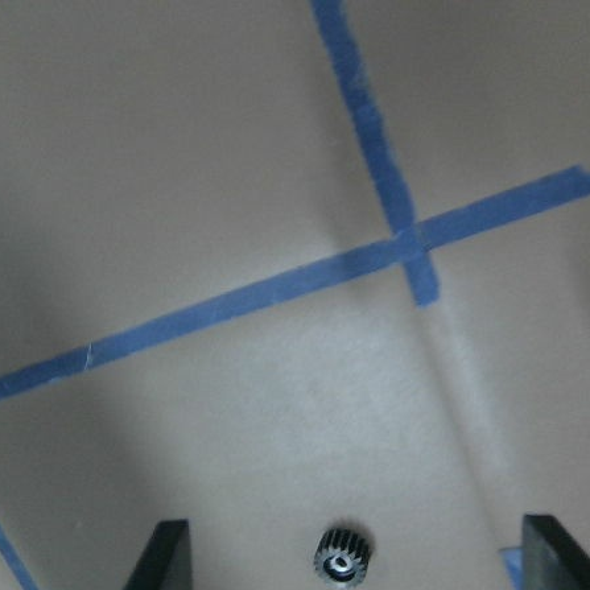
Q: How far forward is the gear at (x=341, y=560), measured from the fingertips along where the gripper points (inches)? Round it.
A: Approx. 3 inches.
